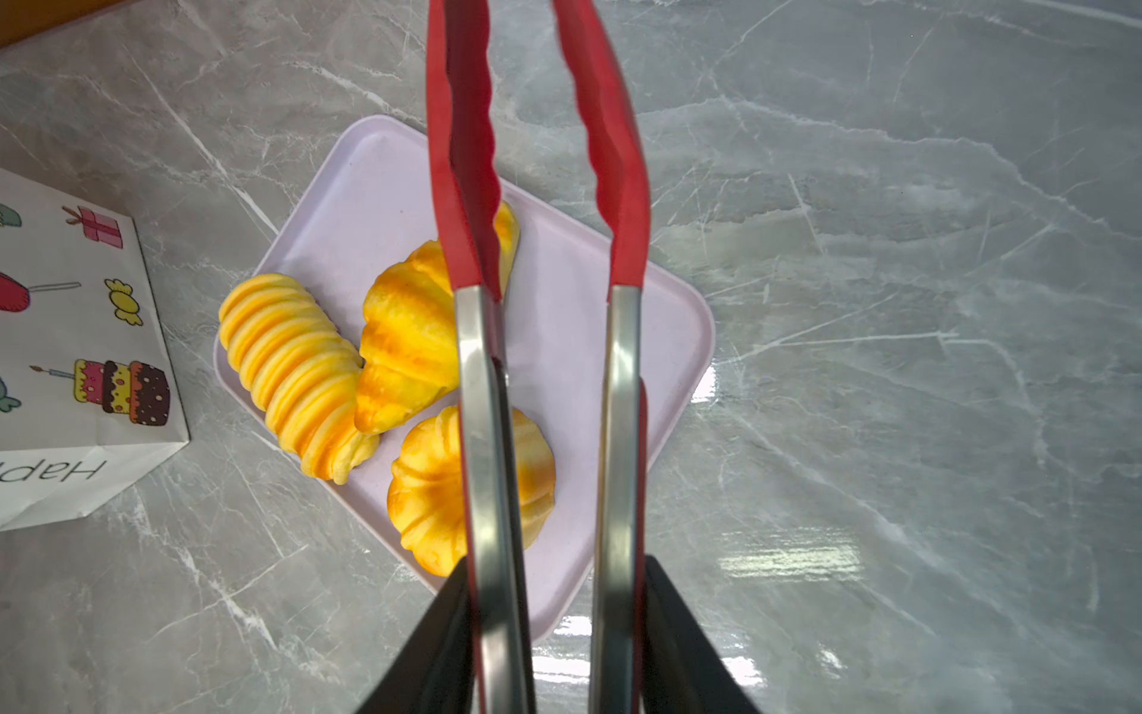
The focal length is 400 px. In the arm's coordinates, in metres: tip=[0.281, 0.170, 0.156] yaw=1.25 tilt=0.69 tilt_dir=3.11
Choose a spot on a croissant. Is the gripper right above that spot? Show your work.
Croissant: at (401, 334)
Going straight down, the gripper lands at: (618, 491)
Offset right in the picture ≈ -0.107 m
Offset up in the picture ≈ 0.079 m
Picture right, in the arm's axes = (cos(yaw), sin(yaw)) = (cos(1.25), sin(1.25)) = (0.315, 0.949)
Picture up, in the arm's axes = (-sin(yaw), cos(yaw)) = (-0.949, 0.315)
Move = offset right · picture right + offset up · picture up = -0.107 · (0.315, 0.949) + 0.079 · (-0.949, 0.315) = (-0.109, -0.077) m
New position = tip + move = (0.281, 0.170) + (-0.109, -0.077) = (0.172, 0.093) m
Distance to move = √((-0.109)² + (-0.077)²) = 0.133 m
Lined up (within 0.02 m)? 0.133 ≥ 0.02, so no
